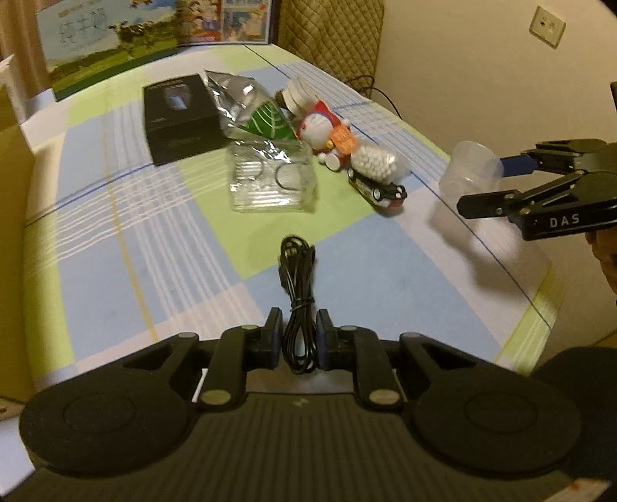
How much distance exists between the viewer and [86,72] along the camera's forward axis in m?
0.35

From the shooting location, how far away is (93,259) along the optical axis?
197mm

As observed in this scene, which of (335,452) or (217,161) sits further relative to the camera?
(217,161)

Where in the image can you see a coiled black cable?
(297, 297)

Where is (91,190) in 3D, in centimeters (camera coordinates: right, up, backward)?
(-21.9, 5.7, -23.9)

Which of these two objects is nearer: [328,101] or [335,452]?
[335,452]

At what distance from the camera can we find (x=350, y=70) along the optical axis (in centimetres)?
80.5

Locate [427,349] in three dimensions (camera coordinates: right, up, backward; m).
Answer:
(0.042, -0.035, -0.085)

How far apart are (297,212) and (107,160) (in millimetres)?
231

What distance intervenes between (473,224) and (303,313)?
22.4cm

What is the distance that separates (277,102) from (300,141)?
8.9 centimetres

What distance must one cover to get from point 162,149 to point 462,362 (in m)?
0.29

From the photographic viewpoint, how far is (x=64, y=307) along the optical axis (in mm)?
168

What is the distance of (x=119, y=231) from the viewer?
217 mm

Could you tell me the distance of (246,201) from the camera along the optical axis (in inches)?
9.73

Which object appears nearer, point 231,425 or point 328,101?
point 231,425

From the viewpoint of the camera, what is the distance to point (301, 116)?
11.64 inches

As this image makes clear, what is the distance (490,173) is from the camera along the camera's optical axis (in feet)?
0.67
